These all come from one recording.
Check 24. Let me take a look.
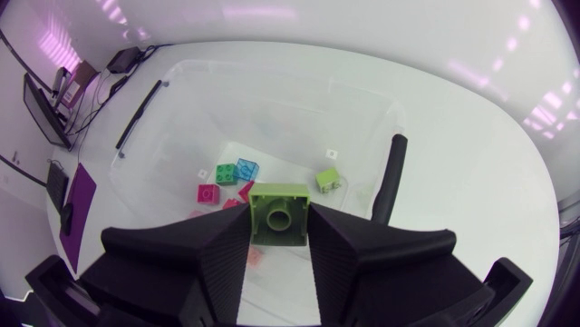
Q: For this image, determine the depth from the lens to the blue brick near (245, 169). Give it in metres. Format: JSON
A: {"value_m": 0.334}
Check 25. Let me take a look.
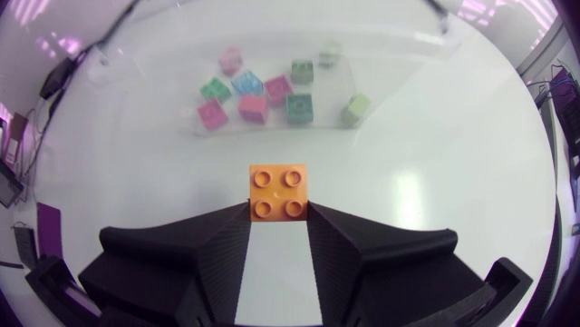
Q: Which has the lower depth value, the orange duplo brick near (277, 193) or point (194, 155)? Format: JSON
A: {"value": "orange duplo brick near (277, 193)"}
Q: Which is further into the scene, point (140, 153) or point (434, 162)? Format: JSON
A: {"value": "point (140, 153)"}
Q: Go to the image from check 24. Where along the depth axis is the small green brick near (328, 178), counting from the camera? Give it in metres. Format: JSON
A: {"value_m": 0.278}
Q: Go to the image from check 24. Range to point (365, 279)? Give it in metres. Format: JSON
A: {"value_m": 0.038}
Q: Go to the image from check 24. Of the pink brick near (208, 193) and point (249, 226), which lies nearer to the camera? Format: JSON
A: {"value": "point (249, 226)"}
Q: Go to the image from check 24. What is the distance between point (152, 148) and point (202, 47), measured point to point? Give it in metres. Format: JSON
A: {"value_m": 0.474}
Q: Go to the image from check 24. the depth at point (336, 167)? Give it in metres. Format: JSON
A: {"value_m": 0.293}
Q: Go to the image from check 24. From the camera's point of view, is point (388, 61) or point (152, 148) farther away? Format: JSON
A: {"value": "point (388, 61)"}
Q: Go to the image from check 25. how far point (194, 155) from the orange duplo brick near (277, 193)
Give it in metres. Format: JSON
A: {"value_m": 0.194}
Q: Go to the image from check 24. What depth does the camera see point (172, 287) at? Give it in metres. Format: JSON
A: {"value_m": 0.033}
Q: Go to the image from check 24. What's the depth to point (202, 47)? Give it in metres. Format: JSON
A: {"value_m": 0.564}
